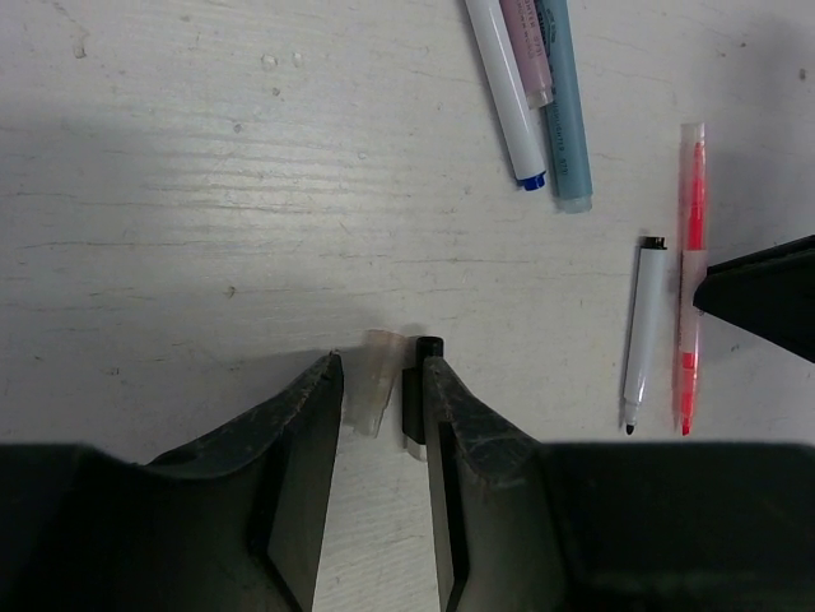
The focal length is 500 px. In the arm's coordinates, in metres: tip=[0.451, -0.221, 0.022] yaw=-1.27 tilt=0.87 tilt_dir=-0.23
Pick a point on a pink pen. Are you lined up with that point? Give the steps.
Pink pen: pixel (694, 181)
Where the gripper would land if lowered straight down: (366, 360)
Gap right in the picture: about 0.156 m
Gap up in the picture: about 0.061 m
Picture right, in the arm's axes = (cos(yaw), sin(yaw)) = (cos(-1.27), sin(-1.27)) = (0.296, -0.955)
Picture up, in the arm's axes = (-sin(yaw), cos(yaw)) = (0.955, 0.296)
Move = gap right * picture right + gap up * picture up = 0.156 * (0.296, -0.955) + 0.061 * (0.955, 0.296) = (0.104, -0.131) m
Goal = tip + move = (0.451, -0.221) + (0.104, -0.131) = (0.555, -0.352) m
Distance to move = sqrt(0.104^2 + (-0.131)^2) = 0.167 m
Lined up (within 0.02 m)? 0.167 >= 0.02, so no
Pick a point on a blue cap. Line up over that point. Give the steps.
Blue cap: pixel (530, 184)
Where the gripper would land if lowered straight down: (366, 360)
Gap right in the picture: about 0.058 m
Gap up in the picture: about 0.055 m
Picture right, in the arm's axes = (cos(yaw), sin(yaw)) = (cos(-1.27), sin(-1.27)) = (0.296, -0.955)
Picture up, in the arm's axes = (-sin(yaw), cos(yaw)) = (0.955, 0.296)
Move = gap right * picture right + gap up * picture up = 0.058 * (0.296, -0.955) + 0.055 * (0.955, 0.296) = (0.070, -0.039) m
Goal = tip + move = (0.451, -0.221) + (0.070, -0.039) = (0.521, -0.260) m
Distance to move = sqrt(0.070^2 + (-0.039)^2) = 0.080 m
Lined up before moving (within 0.02 m)? 0.080 >= 0.02, so no
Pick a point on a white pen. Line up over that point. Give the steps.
White pen: pixel (652, 267)
Where the gripper would land if lowered straight down: (366, 360)
Gap right in the picture: about 0.127 m
Gap up in the picture: about 0.024 m
Picture right, in the arm's axes = (cos(yaw), sin(yaw)) = (cos(-1.27), sin(-1.27)) = (0.296, -0.955)
Picture up, in the arm's axes = (-sin(yaw), cos(yaw)) = (0.955, 0.296)
Move = gap right * picture right + gap up * picture up = 0.127 * (0.296, -0.955) + 0.024 * (0.955, 0.296) = (0.061, -0.114) m
Goal = tip + move = (0.451, -0.221) + (0.061, -0.114) = (0.512, -0.335) m
Distance to move = sqrt(0.061^2 + (-0.114)^2) = 0.129 m
Lined up before moving (within 0.02 m)? 0.129 >= 0.02, so no
